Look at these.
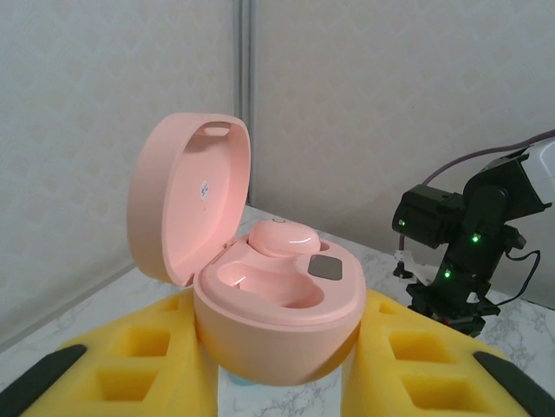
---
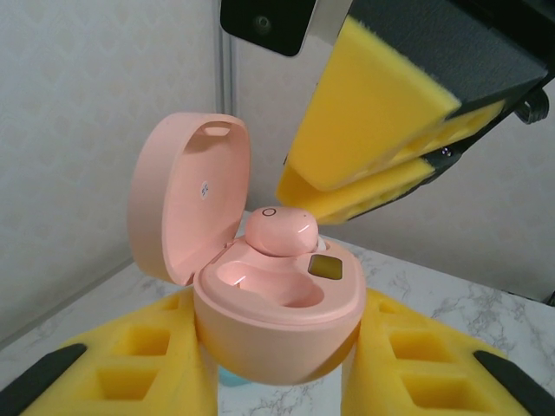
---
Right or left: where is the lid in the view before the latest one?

Left.

